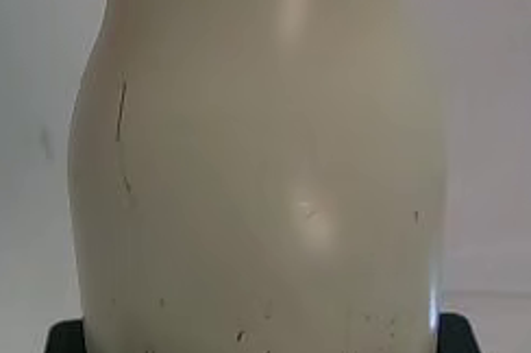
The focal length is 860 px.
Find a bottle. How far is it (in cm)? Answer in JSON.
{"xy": [255, 131], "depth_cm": 12.9}
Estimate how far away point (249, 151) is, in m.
0.129
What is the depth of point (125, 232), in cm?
14.0
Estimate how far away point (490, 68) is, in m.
0.569
